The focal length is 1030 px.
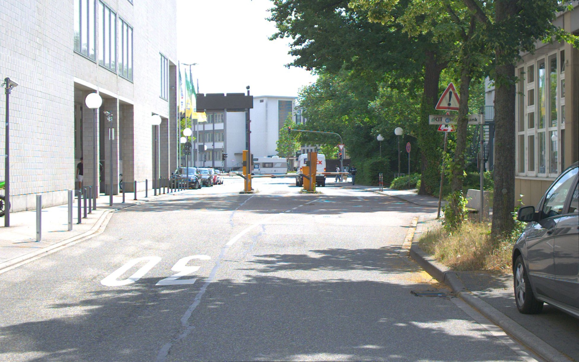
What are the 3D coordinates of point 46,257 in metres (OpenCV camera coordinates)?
(-4.10, 1.35, 17.58)

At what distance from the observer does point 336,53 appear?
42.1m

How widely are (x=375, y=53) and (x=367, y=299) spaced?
3112cm

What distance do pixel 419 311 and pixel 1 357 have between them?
4711 millimetres

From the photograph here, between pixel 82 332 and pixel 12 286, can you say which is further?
pixel 12 286

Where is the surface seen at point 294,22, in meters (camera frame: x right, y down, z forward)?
(0.36, -7.89, 52.92)

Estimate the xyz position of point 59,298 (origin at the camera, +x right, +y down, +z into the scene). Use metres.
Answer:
(-2.66, 1.41, 12.06)

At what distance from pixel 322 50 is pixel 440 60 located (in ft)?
19.3

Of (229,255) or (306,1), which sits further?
(306,1)

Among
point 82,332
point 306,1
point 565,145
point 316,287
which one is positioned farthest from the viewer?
point 306,1

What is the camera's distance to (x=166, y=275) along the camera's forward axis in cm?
1428

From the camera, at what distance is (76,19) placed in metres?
39.4

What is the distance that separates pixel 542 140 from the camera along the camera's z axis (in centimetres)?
2958

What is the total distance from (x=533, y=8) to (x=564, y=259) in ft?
21.4

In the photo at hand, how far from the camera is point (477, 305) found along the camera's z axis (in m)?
11.6

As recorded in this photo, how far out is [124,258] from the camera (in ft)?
55.8

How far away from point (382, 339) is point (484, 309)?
223 centimetres

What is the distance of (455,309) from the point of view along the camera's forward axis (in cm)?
1134

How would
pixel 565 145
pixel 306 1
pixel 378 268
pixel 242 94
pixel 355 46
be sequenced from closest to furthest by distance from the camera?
pixel 378 268
pixel 565 145
pixel 355 46
pixel 306 1
pixel 242 94

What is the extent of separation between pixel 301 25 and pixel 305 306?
42592 mm

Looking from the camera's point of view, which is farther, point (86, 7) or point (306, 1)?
point (306, 1)

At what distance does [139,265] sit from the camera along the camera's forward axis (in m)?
15.7

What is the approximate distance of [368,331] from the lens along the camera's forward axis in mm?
9706
